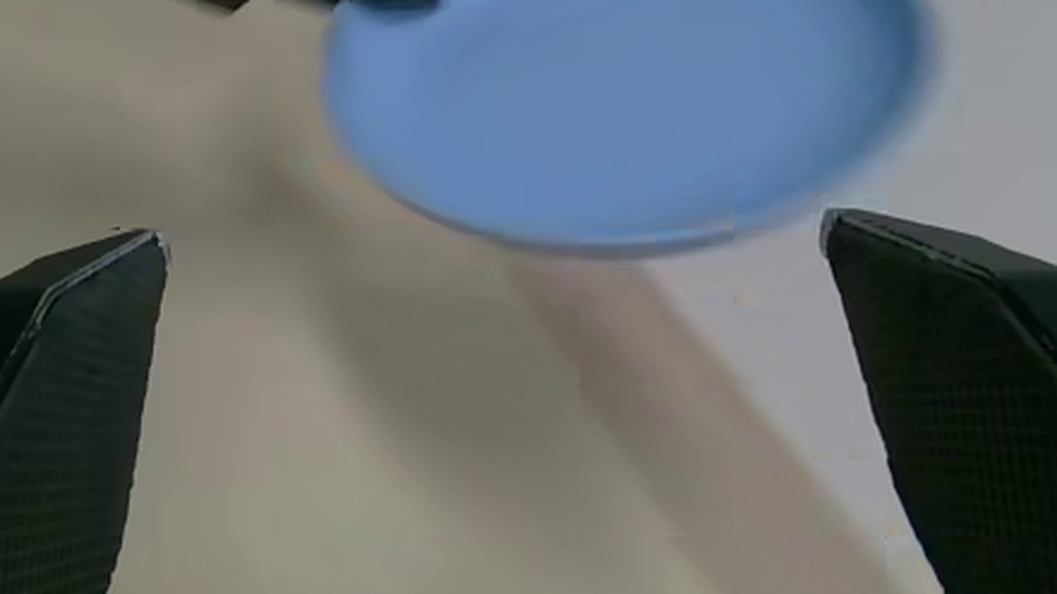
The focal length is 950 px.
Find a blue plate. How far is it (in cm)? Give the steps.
Location: (653, 61)
Edge pixels: (327, 68), (926, 68)
Span in the image = 926 - 327 = 599 px
Physical span ≈ 21.1 cm
Distance = focal length · physical span / span in the image = 950 · 21.1 / 599 = 33.5 cm
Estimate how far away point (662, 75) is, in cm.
34.1
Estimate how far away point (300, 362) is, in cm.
43.3
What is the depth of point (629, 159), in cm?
31.5
